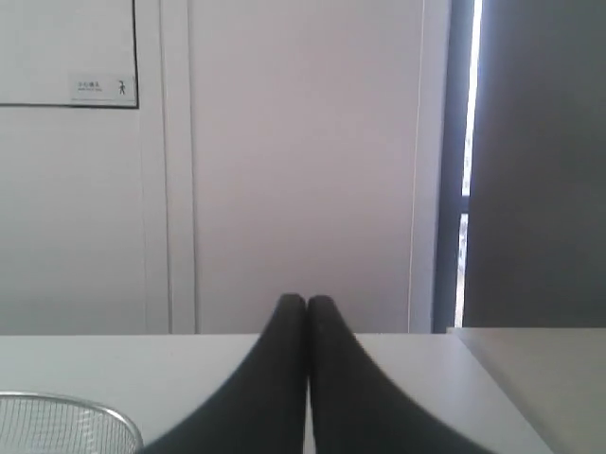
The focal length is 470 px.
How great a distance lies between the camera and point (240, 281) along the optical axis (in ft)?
3.85

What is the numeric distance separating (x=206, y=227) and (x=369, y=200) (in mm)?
408

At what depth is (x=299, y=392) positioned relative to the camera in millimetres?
82

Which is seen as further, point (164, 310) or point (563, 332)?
point (164, 310)

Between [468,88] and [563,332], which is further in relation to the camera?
[468,88]

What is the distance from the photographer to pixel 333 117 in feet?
3.69

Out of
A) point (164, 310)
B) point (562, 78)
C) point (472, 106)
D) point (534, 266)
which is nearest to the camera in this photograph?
point (562, 78)

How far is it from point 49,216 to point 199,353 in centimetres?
65.6

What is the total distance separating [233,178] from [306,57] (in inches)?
13.18

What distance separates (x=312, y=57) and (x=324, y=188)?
0.31 meters

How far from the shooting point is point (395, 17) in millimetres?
1094

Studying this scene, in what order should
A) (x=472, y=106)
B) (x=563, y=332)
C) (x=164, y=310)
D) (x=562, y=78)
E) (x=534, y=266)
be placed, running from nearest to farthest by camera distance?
(x=563, y=332), (x=562, y=78), (x=534, y=266), (x=472, y=106), (x=164, y=310)

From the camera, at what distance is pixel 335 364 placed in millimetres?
83

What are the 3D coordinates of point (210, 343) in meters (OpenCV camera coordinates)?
(-0.141, 0.212, 0.721)

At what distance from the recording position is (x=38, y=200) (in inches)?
44.14

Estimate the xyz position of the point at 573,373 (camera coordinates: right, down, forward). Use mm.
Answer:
(375, 232, 653)

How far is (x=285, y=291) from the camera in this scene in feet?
3.88

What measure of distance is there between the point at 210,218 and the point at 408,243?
0.50 meters

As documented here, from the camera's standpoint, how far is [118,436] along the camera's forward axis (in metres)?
0.42

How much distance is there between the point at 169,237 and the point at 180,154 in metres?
0.21

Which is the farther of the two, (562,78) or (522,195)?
(522,195)

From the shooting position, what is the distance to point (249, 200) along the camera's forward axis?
3.751ft

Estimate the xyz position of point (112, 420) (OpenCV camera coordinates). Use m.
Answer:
(-0.174, 0.197, 0.432)
